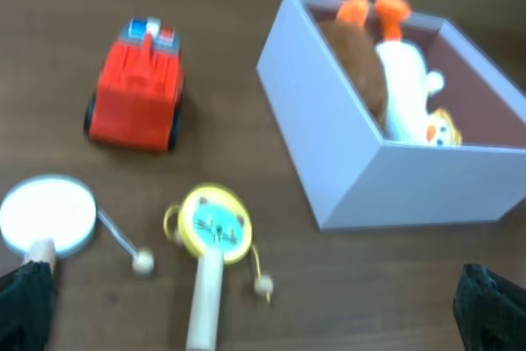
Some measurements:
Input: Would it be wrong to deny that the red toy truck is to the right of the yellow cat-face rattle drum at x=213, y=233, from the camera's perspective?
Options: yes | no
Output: no
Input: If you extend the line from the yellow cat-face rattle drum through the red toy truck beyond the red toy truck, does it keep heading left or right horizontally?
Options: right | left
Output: left
